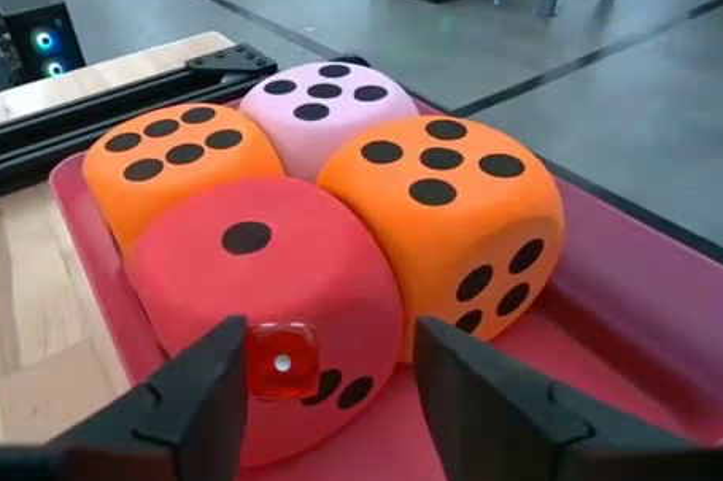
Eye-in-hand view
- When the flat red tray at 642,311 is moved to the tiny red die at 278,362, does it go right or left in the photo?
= left
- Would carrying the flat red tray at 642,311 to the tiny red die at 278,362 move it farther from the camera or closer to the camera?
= closer
